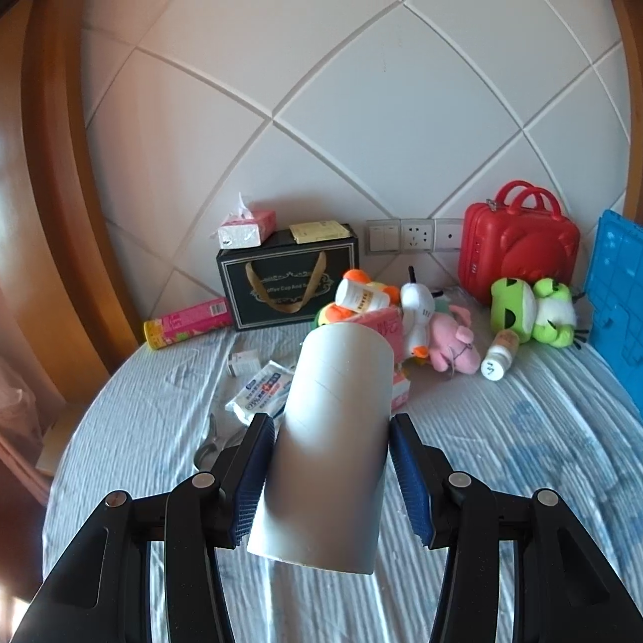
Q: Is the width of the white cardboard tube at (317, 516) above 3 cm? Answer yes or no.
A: yes
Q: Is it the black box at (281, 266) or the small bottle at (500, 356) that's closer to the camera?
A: the small bottle
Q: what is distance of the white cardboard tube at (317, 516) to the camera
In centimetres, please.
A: 8.3 cm
